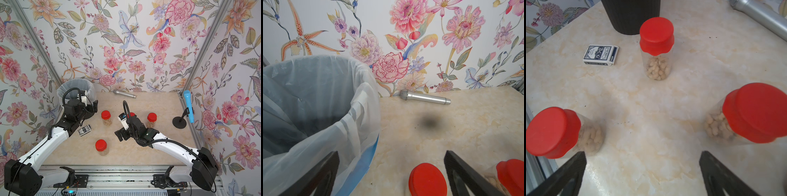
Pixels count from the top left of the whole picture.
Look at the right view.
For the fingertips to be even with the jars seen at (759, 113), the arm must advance 5.4 centimetres.
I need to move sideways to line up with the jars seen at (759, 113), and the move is 13.8 centimetres right.
